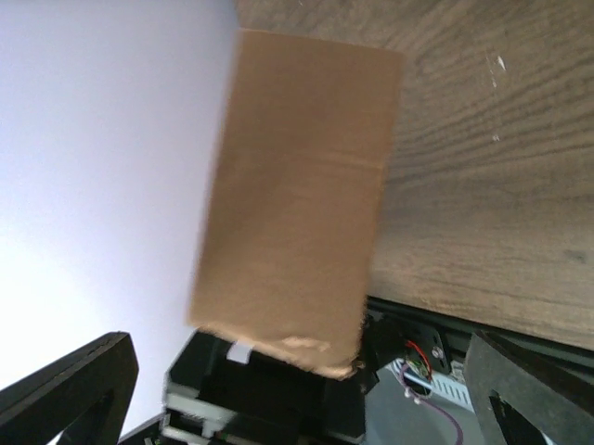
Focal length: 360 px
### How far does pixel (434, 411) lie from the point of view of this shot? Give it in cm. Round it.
55 centimeters, roughly.

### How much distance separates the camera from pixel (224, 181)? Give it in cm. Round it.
Depth: 11 centimeters.

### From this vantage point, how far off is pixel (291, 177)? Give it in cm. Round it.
Somewhere near 11 centimeters.

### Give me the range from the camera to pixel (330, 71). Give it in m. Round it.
0.11 meters from the camera.

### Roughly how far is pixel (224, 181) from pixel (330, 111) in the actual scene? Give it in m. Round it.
About 0.04 meters, straight-line.

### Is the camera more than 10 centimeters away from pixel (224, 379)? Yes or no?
Yes.

